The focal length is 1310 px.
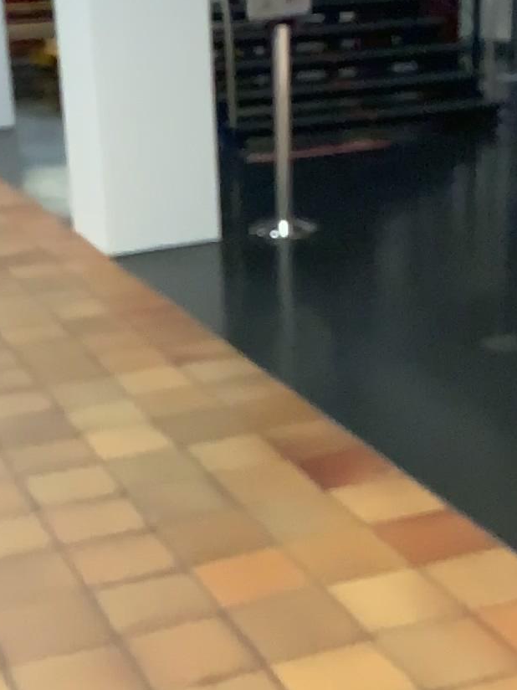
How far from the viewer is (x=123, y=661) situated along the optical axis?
110 inches

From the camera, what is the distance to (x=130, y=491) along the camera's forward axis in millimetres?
3631

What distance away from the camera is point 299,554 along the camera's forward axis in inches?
127

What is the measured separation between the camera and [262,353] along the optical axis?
4739 mm

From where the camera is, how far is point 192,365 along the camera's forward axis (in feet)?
15.1

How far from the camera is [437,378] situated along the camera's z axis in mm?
4390

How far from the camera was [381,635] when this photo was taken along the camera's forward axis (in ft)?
9.33
